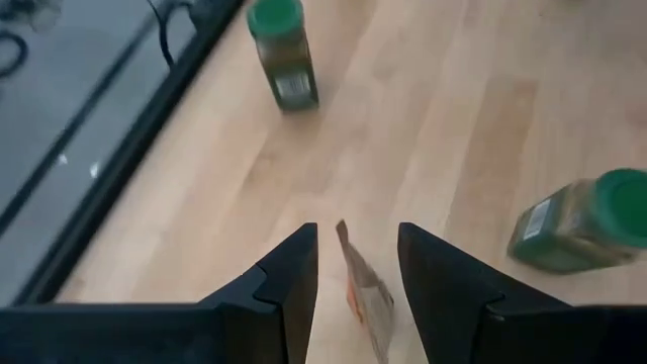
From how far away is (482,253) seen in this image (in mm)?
271

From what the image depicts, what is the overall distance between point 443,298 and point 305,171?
0.813 feet

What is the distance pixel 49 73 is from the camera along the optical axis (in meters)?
1.53

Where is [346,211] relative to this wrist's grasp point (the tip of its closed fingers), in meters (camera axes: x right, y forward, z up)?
(0.008, 0.185, -0.004)

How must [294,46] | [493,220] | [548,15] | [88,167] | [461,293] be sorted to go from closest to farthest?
[461,293], [294,46], [493,220], [548,15], [88,167]

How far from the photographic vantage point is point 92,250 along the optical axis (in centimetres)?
30.6

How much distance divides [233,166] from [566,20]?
383 millimetres

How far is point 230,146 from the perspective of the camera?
331 mm

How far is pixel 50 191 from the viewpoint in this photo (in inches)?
51.27

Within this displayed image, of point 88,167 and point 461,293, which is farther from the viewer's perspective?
point 88,167

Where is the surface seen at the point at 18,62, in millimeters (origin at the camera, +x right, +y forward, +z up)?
(-1490, 1575, 598)

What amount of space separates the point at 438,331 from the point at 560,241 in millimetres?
176

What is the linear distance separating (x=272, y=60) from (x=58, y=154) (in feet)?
5.06

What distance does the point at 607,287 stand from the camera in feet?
0.83

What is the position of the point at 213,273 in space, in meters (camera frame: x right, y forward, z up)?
(-0.099, 0.287, -0.077)

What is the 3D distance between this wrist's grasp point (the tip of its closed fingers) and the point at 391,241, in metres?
0.18

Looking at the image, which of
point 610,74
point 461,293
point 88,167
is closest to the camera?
point 461,293

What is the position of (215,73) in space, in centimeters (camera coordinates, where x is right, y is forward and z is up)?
(-12.4, 36.7, 12.6)

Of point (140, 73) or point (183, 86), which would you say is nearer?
point (183, 86)

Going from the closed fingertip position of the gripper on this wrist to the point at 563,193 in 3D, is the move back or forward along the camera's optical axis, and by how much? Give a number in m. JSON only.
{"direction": "forward", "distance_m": 0.105}

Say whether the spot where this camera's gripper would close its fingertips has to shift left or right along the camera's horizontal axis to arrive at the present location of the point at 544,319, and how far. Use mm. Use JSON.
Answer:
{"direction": "right", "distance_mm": 19}

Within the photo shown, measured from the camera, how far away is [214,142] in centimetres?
33.5

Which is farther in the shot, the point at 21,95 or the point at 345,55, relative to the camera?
the point at 21,95

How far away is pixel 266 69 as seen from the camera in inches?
10.95

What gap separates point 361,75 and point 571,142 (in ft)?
0.69

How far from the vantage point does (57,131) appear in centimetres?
140.6

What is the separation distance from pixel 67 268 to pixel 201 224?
5.02 inches
